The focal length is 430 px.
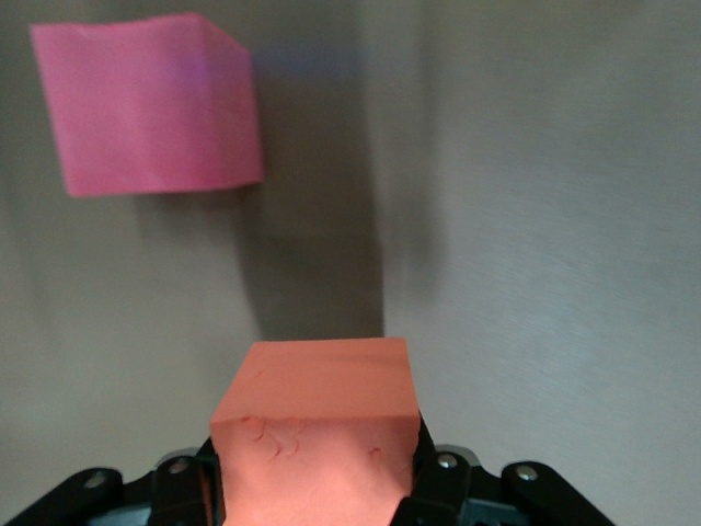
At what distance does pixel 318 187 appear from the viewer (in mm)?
206

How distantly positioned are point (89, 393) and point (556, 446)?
0.28m

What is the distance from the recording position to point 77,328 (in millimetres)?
253

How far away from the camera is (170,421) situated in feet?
0.85

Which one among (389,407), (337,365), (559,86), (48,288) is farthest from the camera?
(48,288)

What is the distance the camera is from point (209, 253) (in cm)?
22.4

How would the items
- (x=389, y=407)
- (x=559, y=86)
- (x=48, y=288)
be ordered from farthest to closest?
1. (x=48, y=288)
2. (x=559, y=86)
3. (x=389, y=407)

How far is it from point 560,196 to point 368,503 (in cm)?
14.8

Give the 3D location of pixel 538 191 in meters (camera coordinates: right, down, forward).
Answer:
(0.083, -0.033, 0.189)

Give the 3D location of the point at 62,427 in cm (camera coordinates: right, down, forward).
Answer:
(-19.1, 10.7, 27.6)

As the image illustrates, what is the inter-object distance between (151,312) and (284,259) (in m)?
0.09

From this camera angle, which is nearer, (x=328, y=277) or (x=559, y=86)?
(x=559, y=86)

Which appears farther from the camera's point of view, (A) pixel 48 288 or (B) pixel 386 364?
(A) pixel 48 288

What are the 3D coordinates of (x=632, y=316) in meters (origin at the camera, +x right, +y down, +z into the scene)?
(0.129, 0.024, 0.194)

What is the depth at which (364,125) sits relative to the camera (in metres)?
0.20

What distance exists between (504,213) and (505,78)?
5.8 cm

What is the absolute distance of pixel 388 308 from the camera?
215 millimetres

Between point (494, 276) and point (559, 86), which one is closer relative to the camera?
point (559, 86)

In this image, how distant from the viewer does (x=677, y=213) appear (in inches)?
7.09

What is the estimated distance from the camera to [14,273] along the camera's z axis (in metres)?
0.25

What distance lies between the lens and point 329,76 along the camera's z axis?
193 mm

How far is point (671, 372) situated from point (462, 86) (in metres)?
0.17

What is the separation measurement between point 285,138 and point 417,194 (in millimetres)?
69
